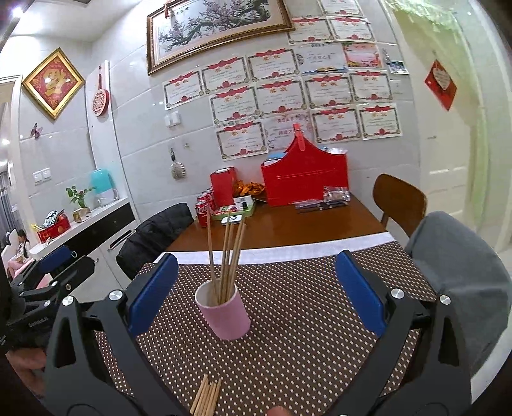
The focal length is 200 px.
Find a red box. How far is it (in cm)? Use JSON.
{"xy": [223, 179], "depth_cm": 103.0}
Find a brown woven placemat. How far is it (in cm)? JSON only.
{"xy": [306, 343], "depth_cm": 27.8}
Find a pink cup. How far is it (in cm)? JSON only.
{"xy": [228, 319], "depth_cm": 29.8}
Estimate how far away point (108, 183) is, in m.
1.24
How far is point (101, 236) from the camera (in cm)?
100.1
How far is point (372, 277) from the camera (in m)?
0.08
